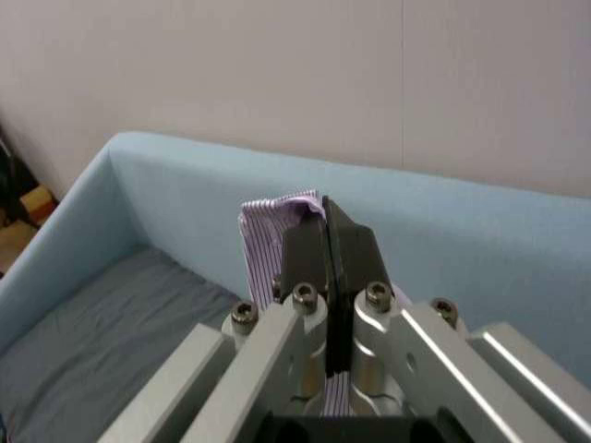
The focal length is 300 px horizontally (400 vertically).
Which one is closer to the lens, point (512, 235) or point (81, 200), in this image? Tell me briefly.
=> The closer one is point (512, 235).
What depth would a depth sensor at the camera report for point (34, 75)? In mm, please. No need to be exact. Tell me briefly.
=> About 1720 mm from the camera.
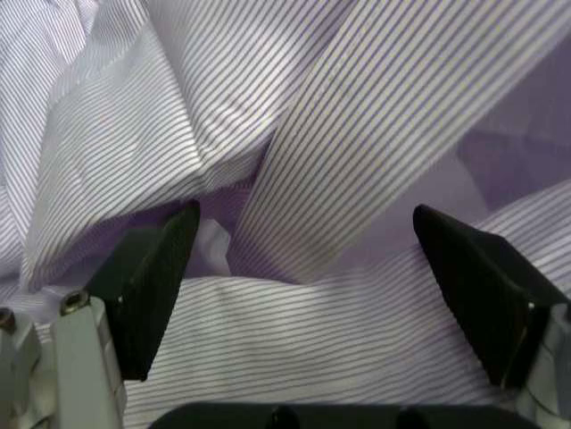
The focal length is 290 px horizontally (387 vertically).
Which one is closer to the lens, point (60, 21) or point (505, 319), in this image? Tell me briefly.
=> The closer one is point (505, 319).
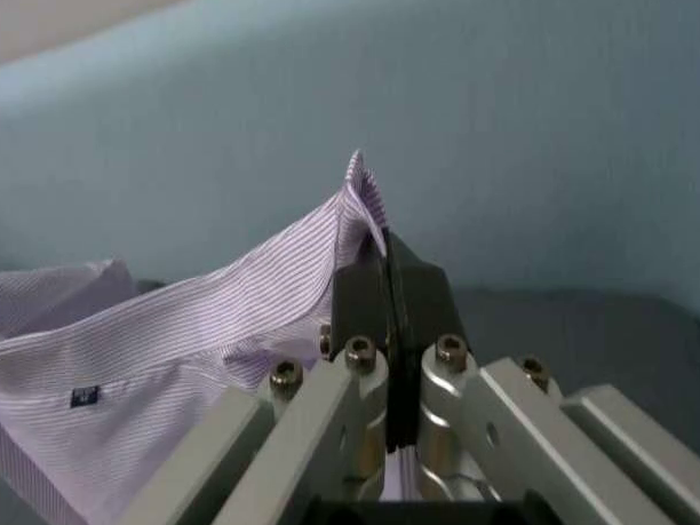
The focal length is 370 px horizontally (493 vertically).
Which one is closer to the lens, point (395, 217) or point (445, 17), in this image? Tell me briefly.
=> The closer one is point (445, 17).
